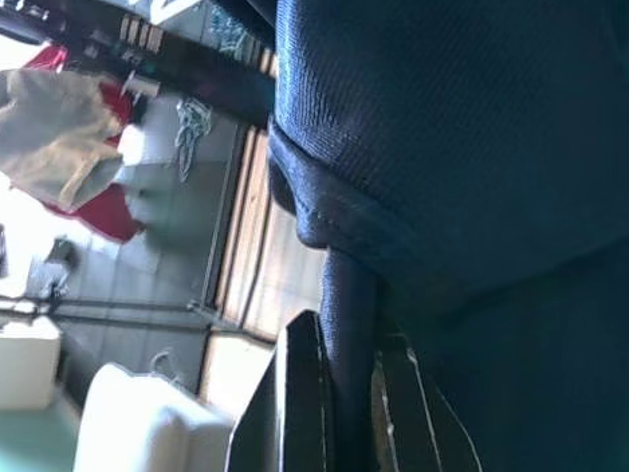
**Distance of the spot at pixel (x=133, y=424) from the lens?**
It's 113.5 centimetres away.

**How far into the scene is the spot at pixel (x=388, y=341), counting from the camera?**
It's about 8.5 centimetres away.

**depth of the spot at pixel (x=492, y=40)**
It's roughly 9.2 centimetres from the lens.

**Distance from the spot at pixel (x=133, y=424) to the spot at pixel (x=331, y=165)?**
About 119.0 centimetres.

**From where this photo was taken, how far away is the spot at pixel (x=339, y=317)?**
8.5 centimetres, roughly.

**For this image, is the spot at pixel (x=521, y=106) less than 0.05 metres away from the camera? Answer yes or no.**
No.

